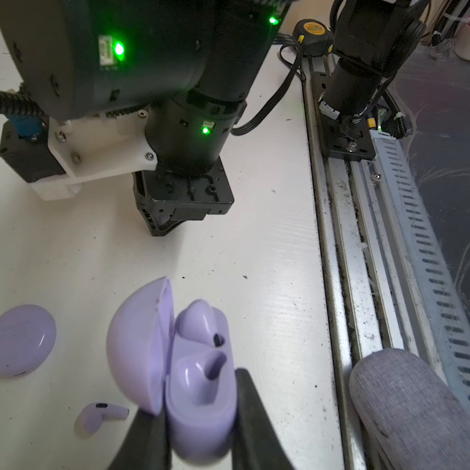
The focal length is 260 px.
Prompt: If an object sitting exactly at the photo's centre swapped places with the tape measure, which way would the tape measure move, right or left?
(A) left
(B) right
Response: (A)

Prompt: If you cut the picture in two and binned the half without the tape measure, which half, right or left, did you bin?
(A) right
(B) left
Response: (B)

